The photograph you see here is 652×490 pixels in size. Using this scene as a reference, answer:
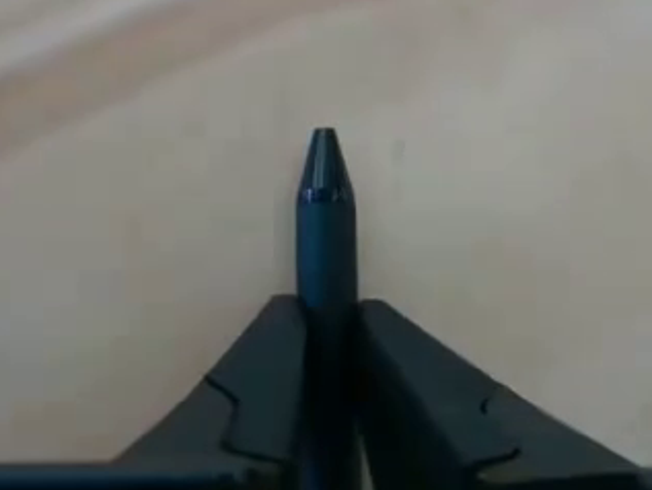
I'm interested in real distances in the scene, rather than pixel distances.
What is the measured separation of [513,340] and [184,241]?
0.176 ft

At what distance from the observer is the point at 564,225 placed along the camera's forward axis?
111 millimetres

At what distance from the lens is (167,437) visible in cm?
6.3

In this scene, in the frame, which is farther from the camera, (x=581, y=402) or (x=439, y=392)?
(x=581, y=402)

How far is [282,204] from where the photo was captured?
104mm

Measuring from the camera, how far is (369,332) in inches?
3.71

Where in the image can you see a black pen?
[323,254]

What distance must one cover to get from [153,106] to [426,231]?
48 mm

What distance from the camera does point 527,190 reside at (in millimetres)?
111

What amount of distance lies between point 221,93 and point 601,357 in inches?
2.90

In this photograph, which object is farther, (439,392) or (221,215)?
(221,215)

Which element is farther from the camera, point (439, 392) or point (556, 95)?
point (556, 95)

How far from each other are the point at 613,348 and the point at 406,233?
38 millimetres

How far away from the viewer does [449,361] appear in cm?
8.3

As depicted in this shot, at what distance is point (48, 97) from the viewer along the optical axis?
0.100 meters

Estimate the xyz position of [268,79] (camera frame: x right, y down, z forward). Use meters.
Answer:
(-0.009, -0.027, 0.106)

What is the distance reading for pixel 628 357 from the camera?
110 mm

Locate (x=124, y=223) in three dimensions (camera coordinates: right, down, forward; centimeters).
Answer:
(-3.1, -0.3, 9.9)
